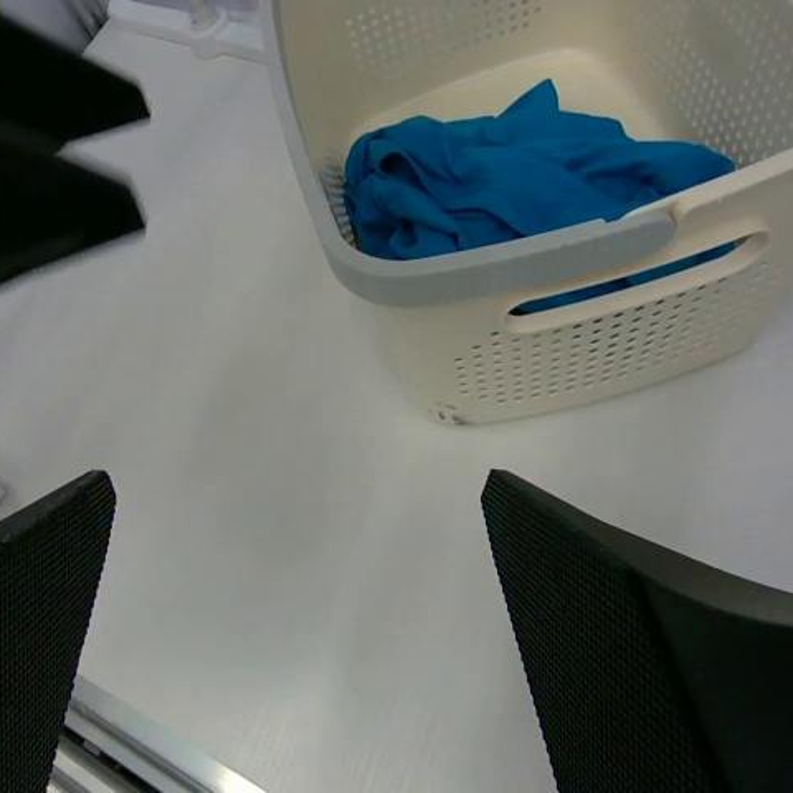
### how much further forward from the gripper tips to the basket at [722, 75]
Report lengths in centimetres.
33.1 centimetres

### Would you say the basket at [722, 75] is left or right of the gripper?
right

